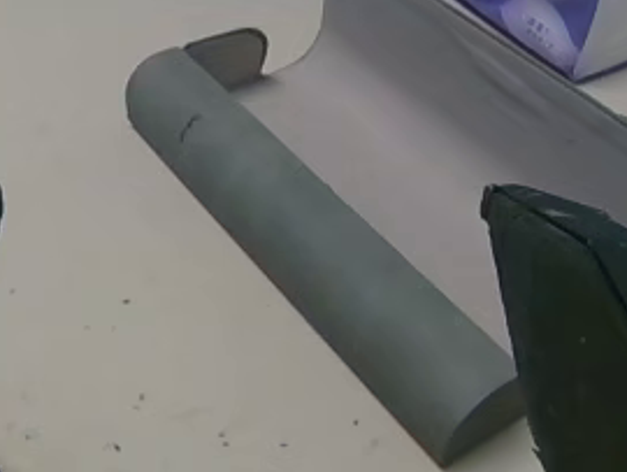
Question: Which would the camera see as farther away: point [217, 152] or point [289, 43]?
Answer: Point [289, 43].

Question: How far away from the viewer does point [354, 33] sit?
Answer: Roughly 32 cm.

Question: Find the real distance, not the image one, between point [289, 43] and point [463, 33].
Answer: Roughly 9 cm.

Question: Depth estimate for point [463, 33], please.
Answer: Roughly 28 cm.

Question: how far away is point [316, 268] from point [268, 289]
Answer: Roughly 2 cm.

